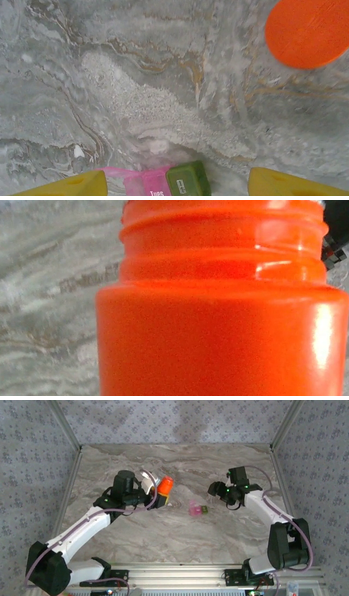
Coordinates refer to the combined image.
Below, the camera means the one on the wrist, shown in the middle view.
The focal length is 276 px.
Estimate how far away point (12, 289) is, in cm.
36.4
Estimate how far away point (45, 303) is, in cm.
36.2
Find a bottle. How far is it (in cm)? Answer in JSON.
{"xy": [221, 373], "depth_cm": 4.5}
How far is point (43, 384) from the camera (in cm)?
30.0
